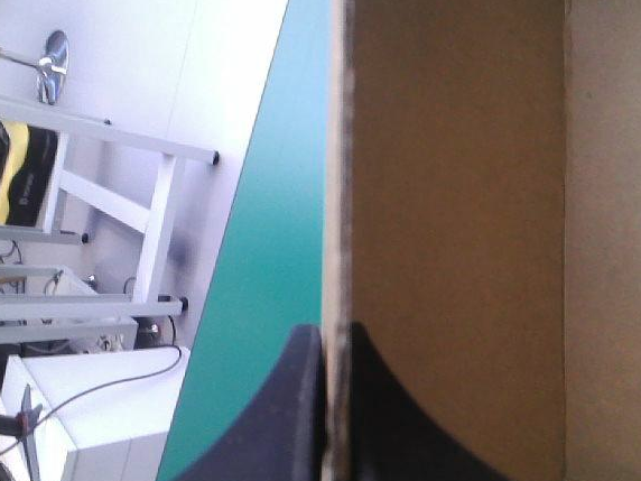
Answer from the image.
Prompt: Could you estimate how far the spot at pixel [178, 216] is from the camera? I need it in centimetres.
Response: about 205 cm

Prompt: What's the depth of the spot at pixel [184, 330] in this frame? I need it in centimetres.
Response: about 196 cm

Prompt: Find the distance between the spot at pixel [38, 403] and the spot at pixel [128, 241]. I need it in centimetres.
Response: about 94 cm

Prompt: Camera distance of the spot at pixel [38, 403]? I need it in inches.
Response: about 55 in

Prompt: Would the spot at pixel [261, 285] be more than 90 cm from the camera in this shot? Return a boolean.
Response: false

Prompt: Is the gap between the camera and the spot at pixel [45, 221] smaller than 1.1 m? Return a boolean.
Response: false

